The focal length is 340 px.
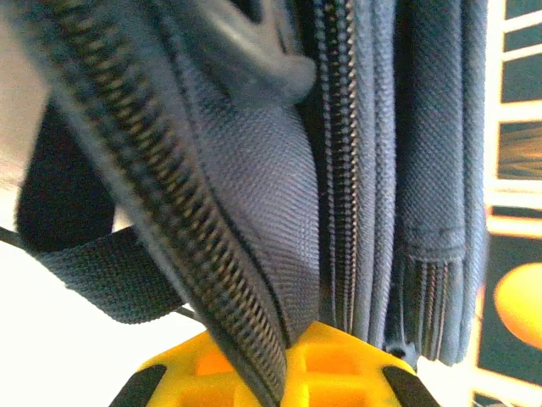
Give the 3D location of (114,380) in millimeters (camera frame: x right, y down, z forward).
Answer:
(-67, 75, 143)

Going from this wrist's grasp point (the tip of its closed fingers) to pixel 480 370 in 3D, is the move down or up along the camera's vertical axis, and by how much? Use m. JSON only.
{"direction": "down", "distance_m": 0.295}

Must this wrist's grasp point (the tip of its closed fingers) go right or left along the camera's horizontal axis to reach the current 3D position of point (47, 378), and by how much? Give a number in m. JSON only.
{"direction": "left", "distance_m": 0.082}

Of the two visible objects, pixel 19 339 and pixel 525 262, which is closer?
pixel 19 339

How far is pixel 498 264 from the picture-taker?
739 mm

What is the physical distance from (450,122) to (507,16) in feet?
1.863

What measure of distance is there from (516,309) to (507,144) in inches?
13.57

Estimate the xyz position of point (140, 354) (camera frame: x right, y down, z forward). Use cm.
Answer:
(-5.9, 6.9, 15.3)

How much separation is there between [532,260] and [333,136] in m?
0.854

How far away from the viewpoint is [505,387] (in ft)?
2.076

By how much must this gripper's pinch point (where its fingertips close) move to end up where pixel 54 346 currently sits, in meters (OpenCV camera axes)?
(-0.081, 0.018, 0.029)

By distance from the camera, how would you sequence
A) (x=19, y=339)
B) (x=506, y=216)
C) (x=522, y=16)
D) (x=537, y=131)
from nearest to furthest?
(x=19, y=339) < (x=522, y=16) < (x=537, y=131) < (x=506, y=216)

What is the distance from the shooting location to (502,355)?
65.8 centimetres

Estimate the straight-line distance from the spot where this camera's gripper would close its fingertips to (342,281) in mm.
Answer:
23

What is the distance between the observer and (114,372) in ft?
0.469

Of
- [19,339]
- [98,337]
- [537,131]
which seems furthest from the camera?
[537,131]

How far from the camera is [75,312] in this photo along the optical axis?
12.8 cm

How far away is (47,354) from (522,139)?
2.757ft

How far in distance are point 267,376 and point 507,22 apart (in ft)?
2.107

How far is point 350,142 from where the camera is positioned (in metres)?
0.080

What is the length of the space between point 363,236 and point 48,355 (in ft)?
0.392

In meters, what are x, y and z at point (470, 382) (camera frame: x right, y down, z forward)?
(0.399, 0.352, 0.658)

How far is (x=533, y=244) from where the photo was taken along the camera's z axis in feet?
2.394

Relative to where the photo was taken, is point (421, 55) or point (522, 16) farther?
point (522, 16)

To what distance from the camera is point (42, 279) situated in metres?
0.118

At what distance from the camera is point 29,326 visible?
0.115 meters
